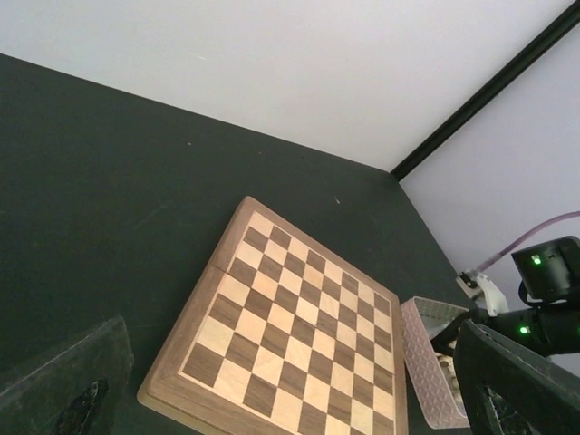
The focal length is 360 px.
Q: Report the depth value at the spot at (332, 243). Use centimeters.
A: 58.1
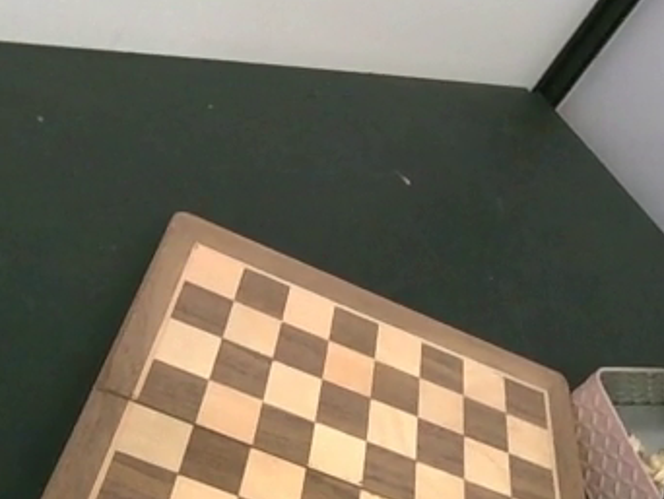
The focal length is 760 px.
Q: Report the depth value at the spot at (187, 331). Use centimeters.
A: 40.6
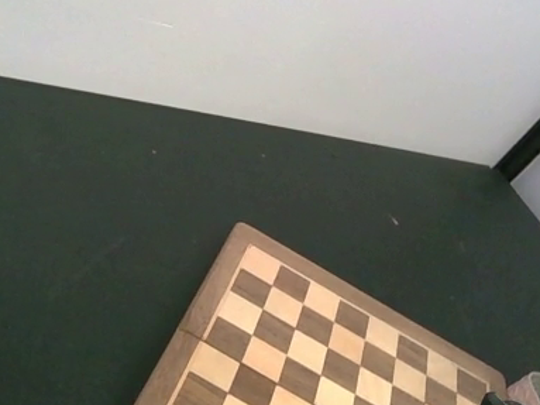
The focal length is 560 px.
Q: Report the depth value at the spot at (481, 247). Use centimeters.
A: 71.2
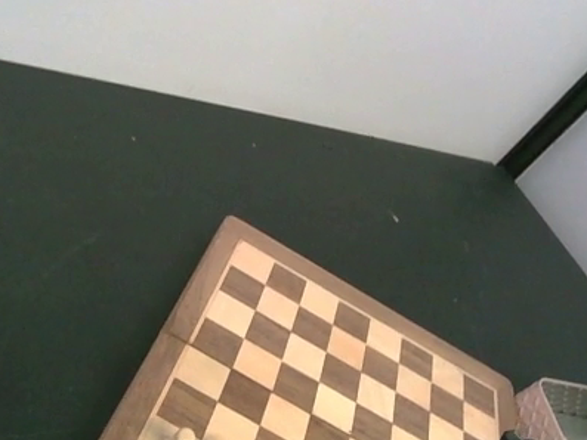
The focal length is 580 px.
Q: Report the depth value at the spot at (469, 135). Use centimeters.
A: 89.5
